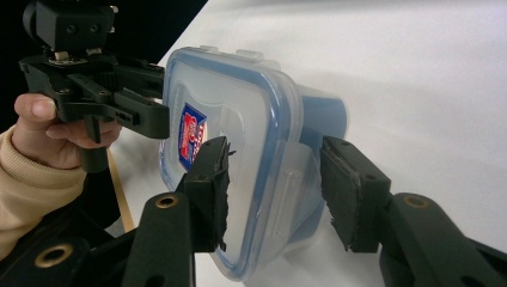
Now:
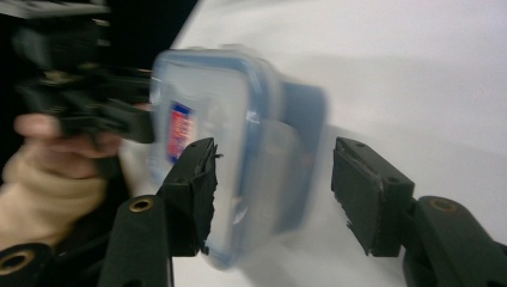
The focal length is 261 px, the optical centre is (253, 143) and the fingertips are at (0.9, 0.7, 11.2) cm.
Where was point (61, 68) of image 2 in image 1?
[69, 50]
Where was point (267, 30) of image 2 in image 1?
[280, 39]
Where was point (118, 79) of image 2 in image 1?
[129, 70]
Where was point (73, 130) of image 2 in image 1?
[77, 116]
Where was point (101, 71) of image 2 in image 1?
[111, 59]
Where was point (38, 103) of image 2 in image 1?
[44, 84]
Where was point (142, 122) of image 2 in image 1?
[159, 116]
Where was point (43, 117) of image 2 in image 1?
[47, 99]
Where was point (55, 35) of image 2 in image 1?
[66, 13]
